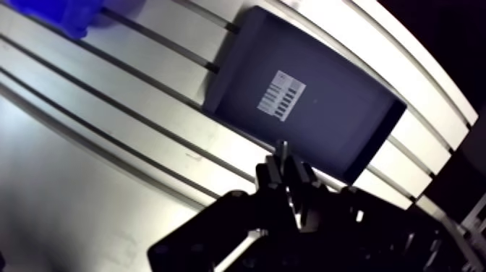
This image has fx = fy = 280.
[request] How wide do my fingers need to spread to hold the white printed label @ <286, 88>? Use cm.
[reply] about 3.6 centimetres
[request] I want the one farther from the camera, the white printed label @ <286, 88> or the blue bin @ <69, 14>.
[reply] the white printed label
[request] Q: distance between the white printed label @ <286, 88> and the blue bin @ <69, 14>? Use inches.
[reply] about 9.5 inches
